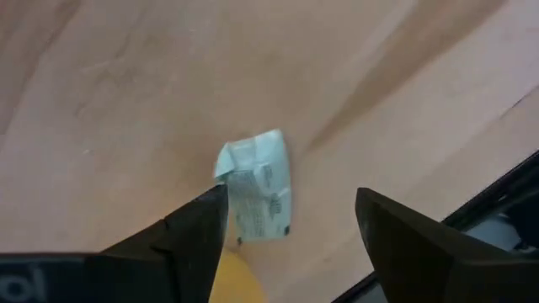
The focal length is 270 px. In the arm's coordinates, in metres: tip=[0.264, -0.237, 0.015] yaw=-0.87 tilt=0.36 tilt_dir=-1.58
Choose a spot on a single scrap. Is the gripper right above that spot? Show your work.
Single scrap: pixel (256, 189)
Spot straight below the gripper: (285, 179)
Gap right in the picture ≈ -0.013 m
Gap up in the picture ≈ 0.000 m
Picture right, in the arm's axes = (cos(yaw), sin(yaw)) = (cos(-0.87), sin(-0.87)) = (0.645, -0.764)
Picture up, in the arm's axes = (-sin(yaw), cos(yaw)) = (0.764, 0.645)
Move = gap right × picture right + gap up × picture up = -0.013 × (0.645, -0.764) + 0.000 × (0.764, 0.645) = (-0.008, 0.010) m
Target = tip + move = (0.264, -0.237) + (-0.008, 0.010) = (0.256, -0.227) m
Distance to move = √((-0.008)² + 0.010²) = 0.013 m
Lined up (within 0.02 m)? 0.013 < 0.02, so yes
